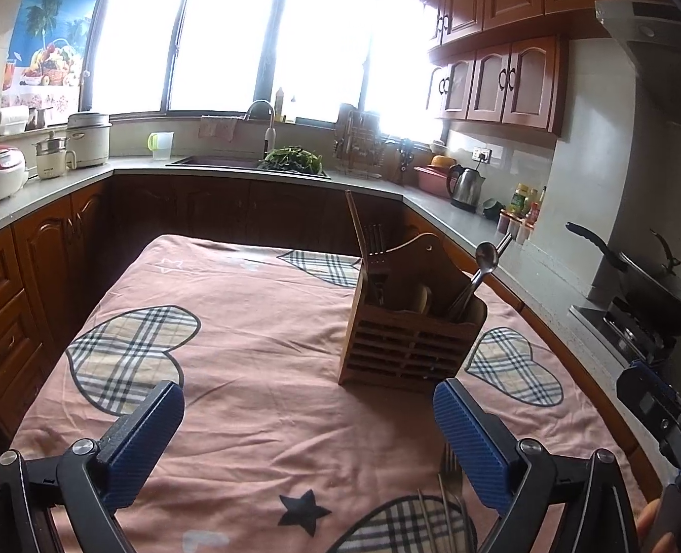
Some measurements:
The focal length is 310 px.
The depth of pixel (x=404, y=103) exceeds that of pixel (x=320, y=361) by 5 feet.
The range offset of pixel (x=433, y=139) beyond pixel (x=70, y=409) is 6 feet.
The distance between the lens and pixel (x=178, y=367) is 1 foot.
